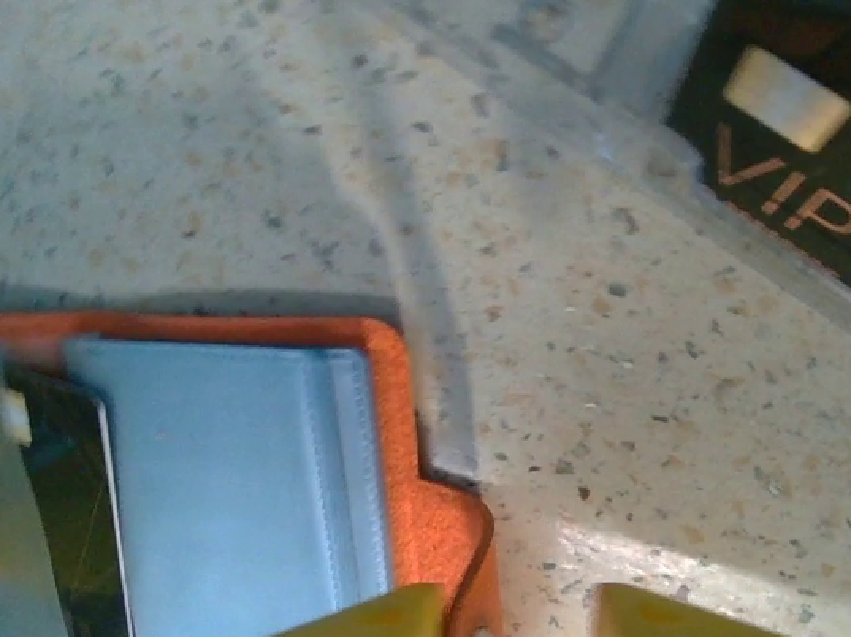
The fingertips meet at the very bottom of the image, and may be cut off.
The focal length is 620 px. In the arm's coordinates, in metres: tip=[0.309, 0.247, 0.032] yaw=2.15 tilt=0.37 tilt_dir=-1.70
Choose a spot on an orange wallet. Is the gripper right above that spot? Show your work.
Orange wallet: pixel (441, 525)
Going straight down, the gripper lands at: (551, 551)
Offset right in the image: about -0.020 m
Offset up in the image: about 0.004 m
Image right, in the arm's axes = (cos(yaw), sin(yaw)) = (cos(2.15), sin(2.15)) = (-0.547, 0.837)
Image up, in the arm's axes = (-sin(yaw), cos(yaw)) = (-0.837, -0.547)
Move = offset right * image right + offset up * image up = -0.020 * (-0.547, 0.837) + 0.004 * (-0.837, -0.547) = (0.008, -0.019) m
Goal = tip + move = (0.309, 0.247) + (0.008, -0.019) = (0.317, 0.228) m
Distance to move = sqrt(0.008^2 + (-0.019)^2) = 0.021 m
Lined up (within 0.02 m)? 0.021 >= 0.02, so no
